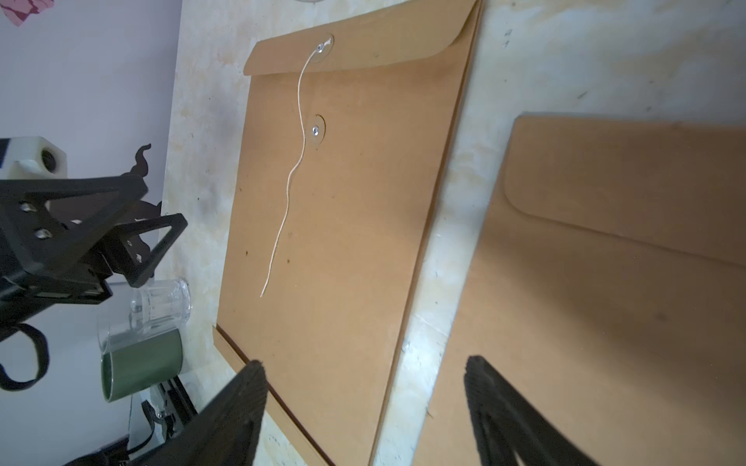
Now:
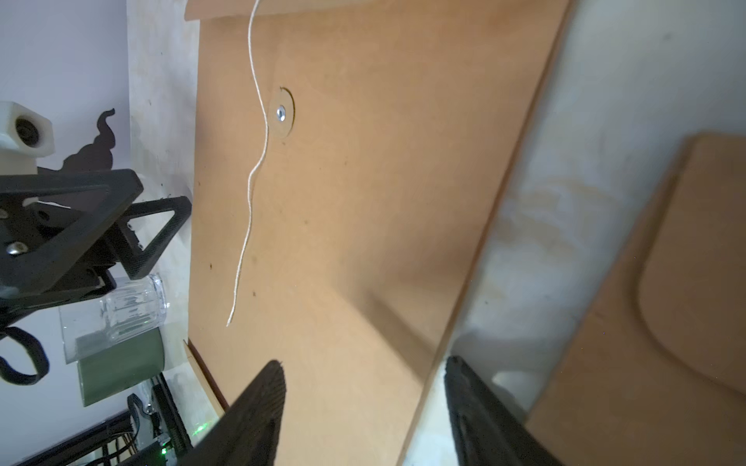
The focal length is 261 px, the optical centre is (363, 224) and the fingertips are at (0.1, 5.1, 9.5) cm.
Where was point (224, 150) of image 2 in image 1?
[266, 161]
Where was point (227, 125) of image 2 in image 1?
[270, 143]
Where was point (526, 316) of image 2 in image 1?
[464, 220]
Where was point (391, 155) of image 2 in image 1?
[389, 145]
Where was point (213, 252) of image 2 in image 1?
[250, 241]
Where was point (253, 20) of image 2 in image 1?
[302, 75]
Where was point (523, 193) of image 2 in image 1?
[457, 155]
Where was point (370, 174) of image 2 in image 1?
[376, 157]
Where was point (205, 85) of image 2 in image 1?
[252, 118]
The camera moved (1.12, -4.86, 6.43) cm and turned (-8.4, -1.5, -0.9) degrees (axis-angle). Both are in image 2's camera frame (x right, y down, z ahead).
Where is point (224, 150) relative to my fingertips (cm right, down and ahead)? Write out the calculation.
Match in image 1: (266, 161)
Lens distortion: small
With the camera's turn undone = (266, 161) rotated by (8.4, 1.5, 0.9) degrees = (271, 118)
Shift in x = 271 - 224 = 47 px
Pixels from centre = 271 - 363 = -92 px
Depth = (focal length * move right - pixels from centre * move ahead) / shift = (261 * 1.12 - (-92) * 6.43) / 47 = (292.32 - (-591.56)) / 47 = 883.88 / 47 = 18.8 cm
Right of the camera ~ -10.0 cm
Down from the camera ~ -4.9 cm
Offset = (right, down, depth) - fingertips = (-10.0, -4.9, 18.8) - (0.1, 5.1, 9.5) = (-10.1, -10.0, 9.3) cm
Would the fingertips close on that exact spot? no
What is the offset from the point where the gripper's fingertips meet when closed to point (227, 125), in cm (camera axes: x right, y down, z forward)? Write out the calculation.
Match in image 1: (270, 143)
Lens distortion: small
With the camera's turn undone = (270, 143) rotated by (8.4, 1.5, 0.9) degrees = (274, 98)
Shift in x = 274 - 227 = 47 px
Pixels from centre = 274 - 363 = -89 px
Depth = (focal length * move right - pixels from centre * move ahead) / shift = (261 * 1.12 - (-89) * 6.43) / 47 = (292.32 - (-572.27)) / 47 = 864.59 / 47 = 18.4 cm
Right of the camera ~ -9.6 cm
Down from the camera ~ -6.5 cm
Offset = (right, down, depth) - fingertips = (-9.6, -6.5, 18.4) - (0.1, 5.1, 9.5) = (-9.7, -11.6, 8.9) cm
Would the fingertips close on that exact spot? no
